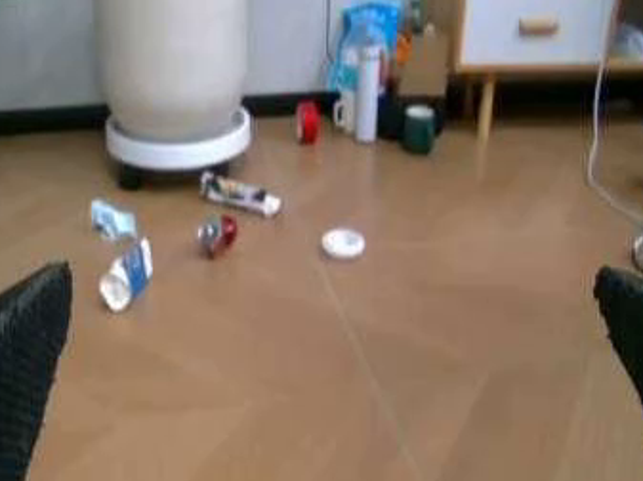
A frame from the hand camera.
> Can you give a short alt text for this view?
Small household items lie scattered on a wood-look floor near a large pale container on a wheeled base and a white-fronted cabinet.
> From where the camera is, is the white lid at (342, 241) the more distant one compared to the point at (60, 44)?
No
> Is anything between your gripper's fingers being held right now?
No, your gripper is open and isn't holding anything.
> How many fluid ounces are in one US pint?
16 US fluid ounces
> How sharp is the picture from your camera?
Rather blurry and low resolution
